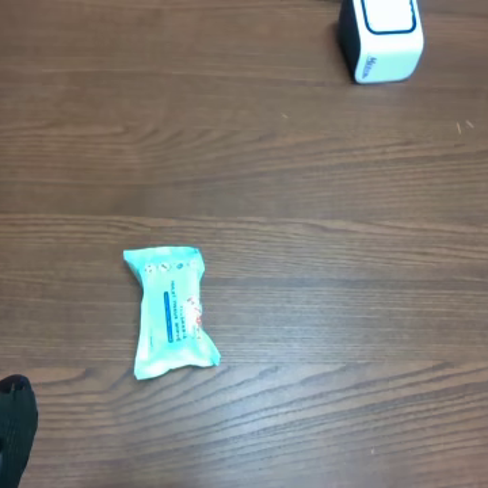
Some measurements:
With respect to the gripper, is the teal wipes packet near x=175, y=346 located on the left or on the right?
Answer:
That's left.
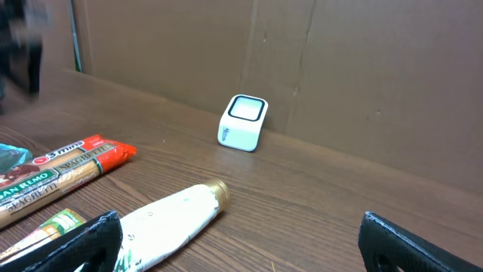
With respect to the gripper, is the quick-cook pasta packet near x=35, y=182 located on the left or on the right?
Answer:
That's left.
